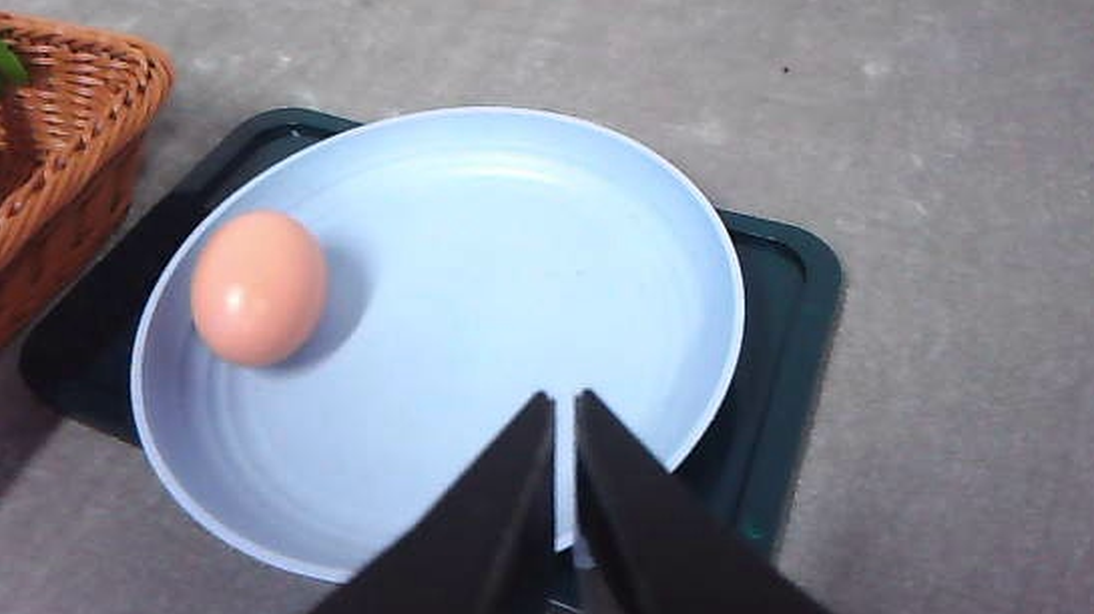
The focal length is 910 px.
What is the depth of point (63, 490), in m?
0.29
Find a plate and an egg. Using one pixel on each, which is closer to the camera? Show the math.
Plate: pixel (518, 251), depth: about 34.5 cm
Egg: pixel (259, 273), depth: about 29.1 cm
Compare the depths: 29.1 < 34.5
Closer to the camera: egg
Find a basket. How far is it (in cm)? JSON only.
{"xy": [51, 127], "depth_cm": 38.8}
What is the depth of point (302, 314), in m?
0.29
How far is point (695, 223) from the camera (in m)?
0.32
